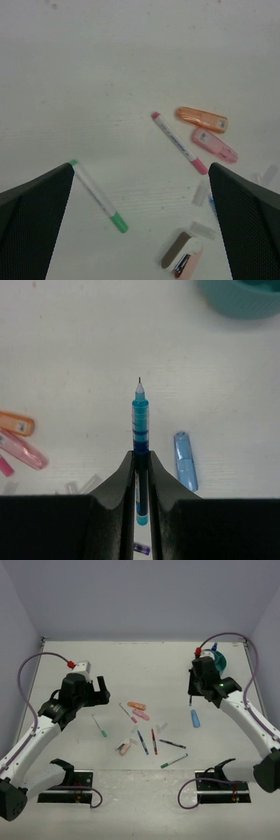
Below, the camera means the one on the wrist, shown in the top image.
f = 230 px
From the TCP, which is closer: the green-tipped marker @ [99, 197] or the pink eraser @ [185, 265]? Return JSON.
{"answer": "green-tipped marker"}
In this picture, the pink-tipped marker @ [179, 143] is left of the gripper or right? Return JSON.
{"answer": "right"}
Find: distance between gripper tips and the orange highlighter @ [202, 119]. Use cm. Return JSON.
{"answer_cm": 22.4}
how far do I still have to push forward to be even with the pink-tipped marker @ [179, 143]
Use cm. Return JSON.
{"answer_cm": 14.4}
